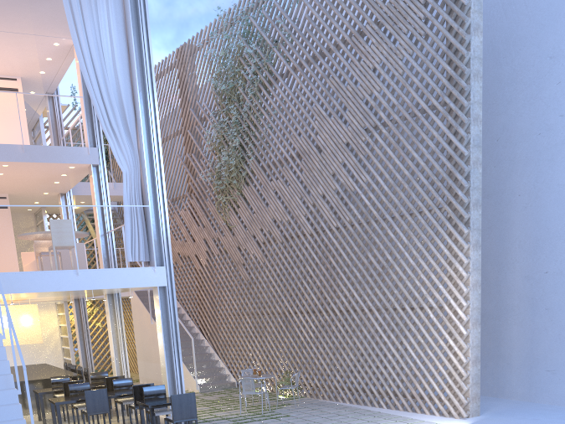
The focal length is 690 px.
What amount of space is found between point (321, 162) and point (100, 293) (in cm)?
262

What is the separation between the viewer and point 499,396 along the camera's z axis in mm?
6514

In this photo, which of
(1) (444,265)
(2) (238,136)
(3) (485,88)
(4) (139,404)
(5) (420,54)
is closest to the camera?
(4) (139,404)

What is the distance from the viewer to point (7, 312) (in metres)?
4.59

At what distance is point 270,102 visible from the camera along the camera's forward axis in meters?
7.98

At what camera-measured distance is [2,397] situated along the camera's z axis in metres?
4.50

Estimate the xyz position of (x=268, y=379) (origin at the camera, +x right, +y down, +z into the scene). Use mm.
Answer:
(-169, 1870, 7970)

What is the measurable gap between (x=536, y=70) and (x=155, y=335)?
5.40 m

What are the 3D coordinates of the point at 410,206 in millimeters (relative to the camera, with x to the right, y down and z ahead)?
(1071, -22, 6170)

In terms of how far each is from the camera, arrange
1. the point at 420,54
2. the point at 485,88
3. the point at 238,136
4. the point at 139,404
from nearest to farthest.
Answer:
the point at 139,404, the point at 420,54, the point at 485,88, the point at 238,136

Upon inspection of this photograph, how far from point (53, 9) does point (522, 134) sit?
4.36 m

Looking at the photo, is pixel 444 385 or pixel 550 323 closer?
pixel 444 385

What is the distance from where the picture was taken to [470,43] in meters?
5.89

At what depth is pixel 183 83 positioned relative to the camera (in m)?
9.81

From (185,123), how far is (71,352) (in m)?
3.70

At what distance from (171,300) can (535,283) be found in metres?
3.22

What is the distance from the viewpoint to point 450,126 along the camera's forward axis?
5988mm

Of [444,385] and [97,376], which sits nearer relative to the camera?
[444,385]

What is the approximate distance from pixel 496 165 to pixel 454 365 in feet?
6.58

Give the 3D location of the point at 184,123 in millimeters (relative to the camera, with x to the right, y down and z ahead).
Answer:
(-1247, -1019, 9751)

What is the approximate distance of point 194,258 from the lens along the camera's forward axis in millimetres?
9465

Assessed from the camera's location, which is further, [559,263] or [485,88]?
[485,88]

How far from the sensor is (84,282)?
587cm
